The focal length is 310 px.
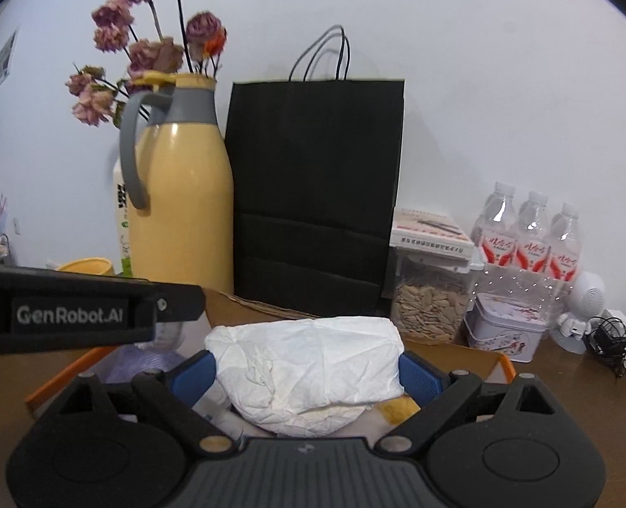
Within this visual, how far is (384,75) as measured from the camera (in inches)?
16.54

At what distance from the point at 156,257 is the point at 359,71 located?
0.407 meters

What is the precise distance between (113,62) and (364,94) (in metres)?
0.696

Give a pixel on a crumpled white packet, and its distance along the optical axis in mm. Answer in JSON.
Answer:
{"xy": [306, 365], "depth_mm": 125}

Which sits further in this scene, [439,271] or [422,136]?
[422,136]

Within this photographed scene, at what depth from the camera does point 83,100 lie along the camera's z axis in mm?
322

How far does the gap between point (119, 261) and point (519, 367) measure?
35.21 inches

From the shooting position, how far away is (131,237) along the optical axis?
12.66 inches

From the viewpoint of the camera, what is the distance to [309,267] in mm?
419

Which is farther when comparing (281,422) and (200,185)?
(200,185)

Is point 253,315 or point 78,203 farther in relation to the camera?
point 78,203

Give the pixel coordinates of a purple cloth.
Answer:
(141, 362)

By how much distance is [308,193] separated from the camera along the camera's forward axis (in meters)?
0.399

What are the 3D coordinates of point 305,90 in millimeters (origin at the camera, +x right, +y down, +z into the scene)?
(-8, -219, 368)

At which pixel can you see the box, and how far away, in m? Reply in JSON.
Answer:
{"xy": [502, 362], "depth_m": 0.227}

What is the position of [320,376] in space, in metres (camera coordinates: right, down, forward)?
(0.003, 0.051, 0.120)

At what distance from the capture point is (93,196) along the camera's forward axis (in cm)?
68.4

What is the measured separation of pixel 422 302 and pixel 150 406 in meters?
0.352

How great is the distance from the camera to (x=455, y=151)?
42.1 cm

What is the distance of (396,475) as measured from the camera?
0.140ft
